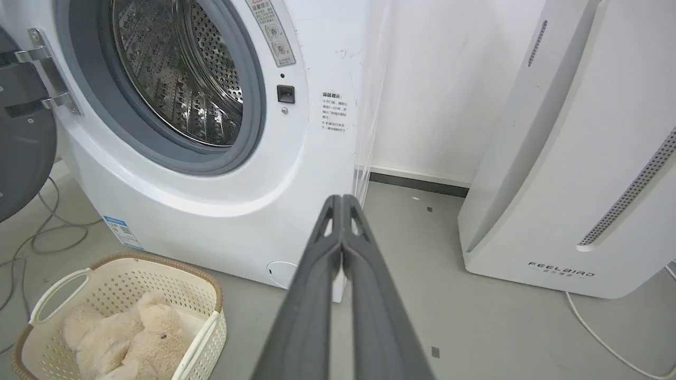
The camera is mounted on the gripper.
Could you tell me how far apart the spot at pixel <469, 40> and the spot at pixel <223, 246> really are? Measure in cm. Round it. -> 79 centimetres
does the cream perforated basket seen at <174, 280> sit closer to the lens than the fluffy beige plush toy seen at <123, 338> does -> no
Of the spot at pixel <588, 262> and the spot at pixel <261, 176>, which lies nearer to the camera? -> the spot at pixel <261, 176>
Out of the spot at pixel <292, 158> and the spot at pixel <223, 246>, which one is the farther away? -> the spot at pixel <223, 246>
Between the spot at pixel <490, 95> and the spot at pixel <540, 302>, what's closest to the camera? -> the spot at pixel <540, 302>
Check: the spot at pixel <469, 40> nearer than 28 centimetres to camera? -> no
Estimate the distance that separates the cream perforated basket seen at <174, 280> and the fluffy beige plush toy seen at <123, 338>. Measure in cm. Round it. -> 13 centimetres
